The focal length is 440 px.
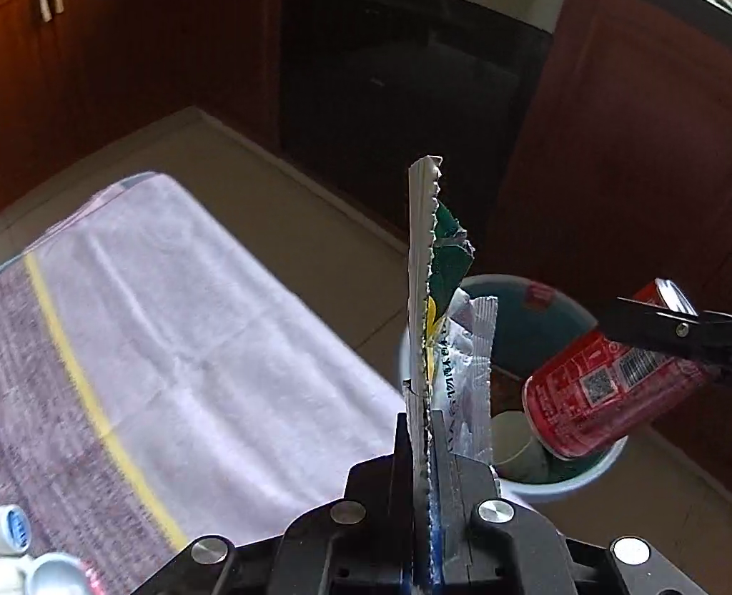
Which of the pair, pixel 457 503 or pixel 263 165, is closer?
pixel 457 503

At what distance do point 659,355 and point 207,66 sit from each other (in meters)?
1.354

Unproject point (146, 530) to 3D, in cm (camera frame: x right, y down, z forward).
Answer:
(-14.1, 14.1, 22.1)

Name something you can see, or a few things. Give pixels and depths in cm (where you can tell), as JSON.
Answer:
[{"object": "red soda can", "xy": [600, 397], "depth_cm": 20.1}, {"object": "light foil snack wrapper", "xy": [442, 340]}, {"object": "purple tablecloth", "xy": [178, 354], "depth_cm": 30.5}, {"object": "small white cup", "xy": [60, 590]}]

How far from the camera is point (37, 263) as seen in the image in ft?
1.128

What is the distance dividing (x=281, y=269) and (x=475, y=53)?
2.054ft

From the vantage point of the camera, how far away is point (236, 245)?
1.253 feet

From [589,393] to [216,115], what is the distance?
4.464ft

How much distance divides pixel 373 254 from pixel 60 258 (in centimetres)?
77.6

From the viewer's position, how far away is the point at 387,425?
0.935 ft

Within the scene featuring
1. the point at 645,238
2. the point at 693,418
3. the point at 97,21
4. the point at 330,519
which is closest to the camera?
the point at 330,519

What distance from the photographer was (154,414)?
0.891ft

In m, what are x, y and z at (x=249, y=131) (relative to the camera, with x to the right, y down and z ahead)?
(-0.342, -0.474, 1.169)

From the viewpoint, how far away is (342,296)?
0.971 m

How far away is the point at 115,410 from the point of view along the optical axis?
0.269 meters

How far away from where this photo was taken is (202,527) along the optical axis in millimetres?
229

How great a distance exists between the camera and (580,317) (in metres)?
0.434

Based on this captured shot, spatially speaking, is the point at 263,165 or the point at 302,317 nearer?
the point at 302,317
